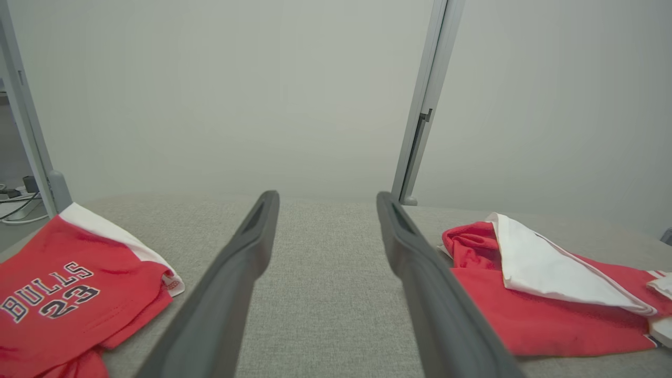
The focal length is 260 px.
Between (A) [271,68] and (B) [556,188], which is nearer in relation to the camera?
(A) [271,68]

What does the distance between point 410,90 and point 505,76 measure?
9.58 inches

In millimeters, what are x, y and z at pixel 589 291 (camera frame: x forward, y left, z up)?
(244, -255, -108)

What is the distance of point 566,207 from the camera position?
0.81 m

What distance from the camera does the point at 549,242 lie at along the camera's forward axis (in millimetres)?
315

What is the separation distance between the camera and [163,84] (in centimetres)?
62.7

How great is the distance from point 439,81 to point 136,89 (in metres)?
0.76

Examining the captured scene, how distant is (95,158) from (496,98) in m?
1.11

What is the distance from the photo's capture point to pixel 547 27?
1.936 feet

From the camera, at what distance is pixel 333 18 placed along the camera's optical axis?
22.79 inches

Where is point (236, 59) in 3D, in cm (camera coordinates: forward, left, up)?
(60.9, 23.4, 29.3)

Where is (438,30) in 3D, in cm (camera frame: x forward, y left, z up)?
(59.4, -24.2, 35.7)

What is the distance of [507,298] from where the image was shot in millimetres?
248

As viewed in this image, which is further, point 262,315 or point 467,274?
point 467,274

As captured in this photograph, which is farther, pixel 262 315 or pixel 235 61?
pixel 235 61

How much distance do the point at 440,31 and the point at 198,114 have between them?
0.63 metres

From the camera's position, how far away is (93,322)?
18.5 centimetres

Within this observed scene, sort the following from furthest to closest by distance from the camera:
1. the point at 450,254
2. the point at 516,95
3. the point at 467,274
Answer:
the point at 516,95 > the point at 450,254 > the point at 467,274

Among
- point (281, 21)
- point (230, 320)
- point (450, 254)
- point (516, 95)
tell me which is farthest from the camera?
point (516, 95)

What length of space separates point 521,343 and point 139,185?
0.91 m

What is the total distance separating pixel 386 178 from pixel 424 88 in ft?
0.86

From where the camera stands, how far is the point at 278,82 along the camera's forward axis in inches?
24.93

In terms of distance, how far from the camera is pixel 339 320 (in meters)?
0.23
